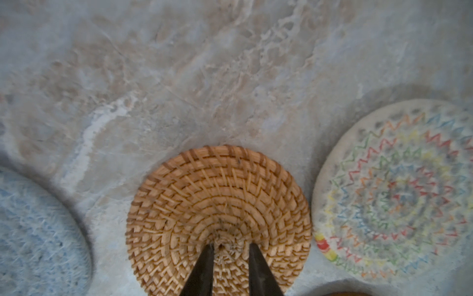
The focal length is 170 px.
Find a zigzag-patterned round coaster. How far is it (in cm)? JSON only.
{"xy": [393, 197], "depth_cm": 9.4}
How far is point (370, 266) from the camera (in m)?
0.10
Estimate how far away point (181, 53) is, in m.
0.08
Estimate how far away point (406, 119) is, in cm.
8.6
